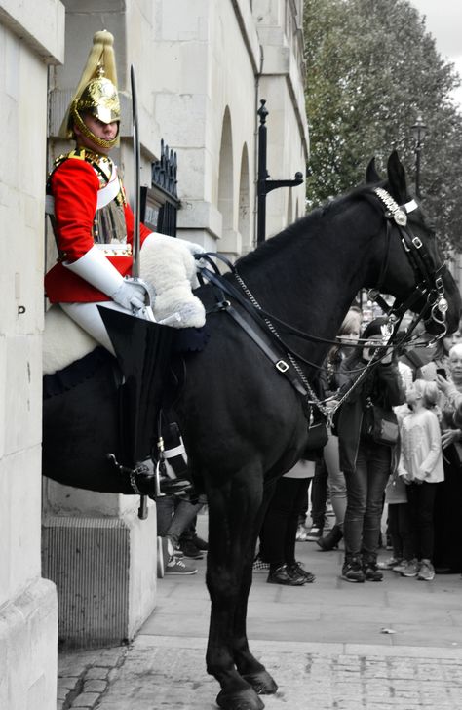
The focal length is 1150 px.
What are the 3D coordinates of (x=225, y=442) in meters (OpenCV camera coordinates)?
(-0.02, 0.41, 5.34)

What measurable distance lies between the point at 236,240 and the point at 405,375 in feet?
13.6

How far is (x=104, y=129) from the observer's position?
539cm

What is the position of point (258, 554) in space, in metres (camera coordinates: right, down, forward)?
(0.23, 1.67, 9.61)

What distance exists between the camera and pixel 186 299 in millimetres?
5281

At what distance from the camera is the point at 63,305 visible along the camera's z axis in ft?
17.3

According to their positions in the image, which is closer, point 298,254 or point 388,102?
point 298,254

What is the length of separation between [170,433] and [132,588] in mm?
1676

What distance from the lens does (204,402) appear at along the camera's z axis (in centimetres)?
534

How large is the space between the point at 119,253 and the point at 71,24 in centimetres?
208

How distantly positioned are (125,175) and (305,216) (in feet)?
4.70

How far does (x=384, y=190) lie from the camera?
5.99m

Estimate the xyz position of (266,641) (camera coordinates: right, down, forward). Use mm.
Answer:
(211, 1701, 6820)

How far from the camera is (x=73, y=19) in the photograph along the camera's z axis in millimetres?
6871

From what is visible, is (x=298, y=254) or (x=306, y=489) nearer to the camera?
(x=298, y=254)

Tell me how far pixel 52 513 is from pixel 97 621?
68 cm

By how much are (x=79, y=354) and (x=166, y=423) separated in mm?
517

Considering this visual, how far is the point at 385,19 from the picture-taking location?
4597 cm

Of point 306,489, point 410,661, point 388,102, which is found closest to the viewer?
point 410,661

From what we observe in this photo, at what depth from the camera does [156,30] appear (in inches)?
464

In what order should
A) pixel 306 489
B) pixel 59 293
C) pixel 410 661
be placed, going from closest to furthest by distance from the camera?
pixel 59 293
pixel 410 661
pixel 306 489

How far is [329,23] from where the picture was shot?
44.6m
